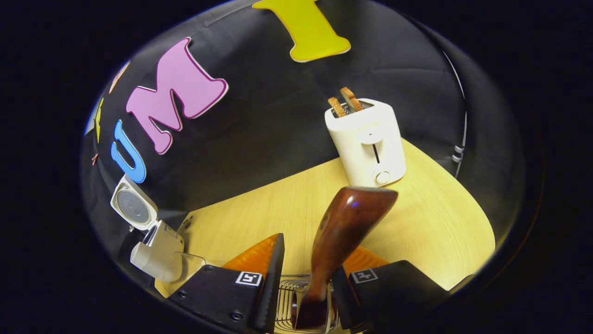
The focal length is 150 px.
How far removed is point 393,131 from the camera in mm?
190

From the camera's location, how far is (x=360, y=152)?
0.710ft

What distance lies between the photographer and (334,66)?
0.854 feet

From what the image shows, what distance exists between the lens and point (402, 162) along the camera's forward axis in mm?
214

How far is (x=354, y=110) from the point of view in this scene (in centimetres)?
26.5

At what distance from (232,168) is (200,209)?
1.418ft

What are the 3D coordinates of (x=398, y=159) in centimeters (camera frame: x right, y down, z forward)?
(17.2, -2.2, 21.0)

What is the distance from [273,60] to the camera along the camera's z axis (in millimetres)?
234

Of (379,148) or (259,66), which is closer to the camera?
(379,148)

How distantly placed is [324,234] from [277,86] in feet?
1.123

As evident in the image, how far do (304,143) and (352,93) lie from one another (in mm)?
204

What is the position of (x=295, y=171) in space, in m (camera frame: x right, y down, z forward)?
(-0.006, 0.004, 0.469)

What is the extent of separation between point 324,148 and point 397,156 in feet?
0.772

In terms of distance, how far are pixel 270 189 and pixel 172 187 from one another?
433 millimetres

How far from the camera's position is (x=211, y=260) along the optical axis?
0.953ft

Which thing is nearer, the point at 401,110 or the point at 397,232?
the point at 397,232

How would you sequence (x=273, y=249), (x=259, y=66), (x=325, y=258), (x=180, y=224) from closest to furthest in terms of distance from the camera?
(x=325, y=258), (x=273, y=249), (x=259, y=66), (x=180, y=224)

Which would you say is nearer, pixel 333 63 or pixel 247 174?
pixel 333 63

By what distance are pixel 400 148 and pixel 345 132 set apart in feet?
0.344

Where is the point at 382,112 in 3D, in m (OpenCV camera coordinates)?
(0.129, -0.100, 0.183)

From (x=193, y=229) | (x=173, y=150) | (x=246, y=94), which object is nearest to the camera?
(x=246, y=94)

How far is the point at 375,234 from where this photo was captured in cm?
18.3

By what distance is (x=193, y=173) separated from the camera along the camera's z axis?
43.6cm
